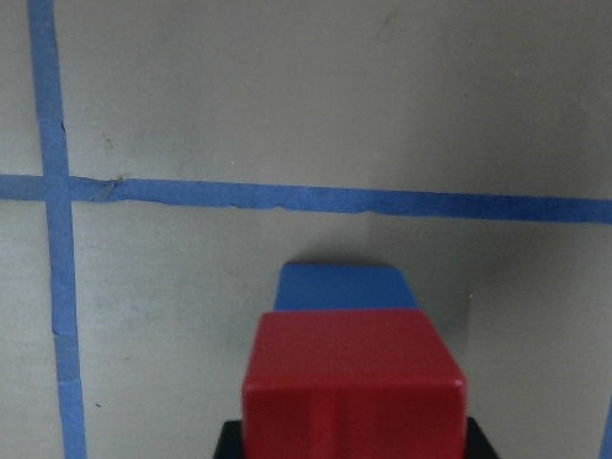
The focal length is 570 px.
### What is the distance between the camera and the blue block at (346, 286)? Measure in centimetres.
20.6 cm.

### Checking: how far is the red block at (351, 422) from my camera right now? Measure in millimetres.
128 mm.

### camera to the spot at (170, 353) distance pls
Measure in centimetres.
24.0 cm.

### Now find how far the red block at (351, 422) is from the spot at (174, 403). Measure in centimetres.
13.9 cm.

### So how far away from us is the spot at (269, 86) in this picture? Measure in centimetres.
21.3 cm.

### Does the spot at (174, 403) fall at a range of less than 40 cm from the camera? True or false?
True.

